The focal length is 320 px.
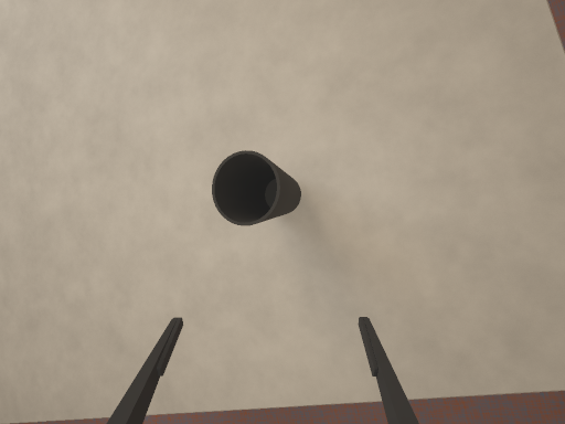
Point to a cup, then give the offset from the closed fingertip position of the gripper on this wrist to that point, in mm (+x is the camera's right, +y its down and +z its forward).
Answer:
[253,189], offset (-28, -82, 211)

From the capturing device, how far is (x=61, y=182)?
523 mm

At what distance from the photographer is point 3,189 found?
1.873 ft

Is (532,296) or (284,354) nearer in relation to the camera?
(532,296)

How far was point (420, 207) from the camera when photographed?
343 mm

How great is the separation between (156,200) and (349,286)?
0.972ft

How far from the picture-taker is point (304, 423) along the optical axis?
1311 mm

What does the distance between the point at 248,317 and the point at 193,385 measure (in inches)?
5.25

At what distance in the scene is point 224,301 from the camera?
42.1cm

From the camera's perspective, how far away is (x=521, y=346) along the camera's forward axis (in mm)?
312

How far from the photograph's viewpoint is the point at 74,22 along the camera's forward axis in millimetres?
515

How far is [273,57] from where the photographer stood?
40.0cm

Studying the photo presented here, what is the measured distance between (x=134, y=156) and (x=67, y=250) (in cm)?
20.0

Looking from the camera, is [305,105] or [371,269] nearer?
[371,269]

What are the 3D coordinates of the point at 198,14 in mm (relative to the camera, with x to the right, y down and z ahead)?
(-117, -273, 437)

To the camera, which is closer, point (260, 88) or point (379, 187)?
point (379, 187)

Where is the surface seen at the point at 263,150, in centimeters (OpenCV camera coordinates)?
(-2.5, -7.9, 40.4)

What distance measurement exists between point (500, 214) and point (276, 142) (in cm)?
25.8
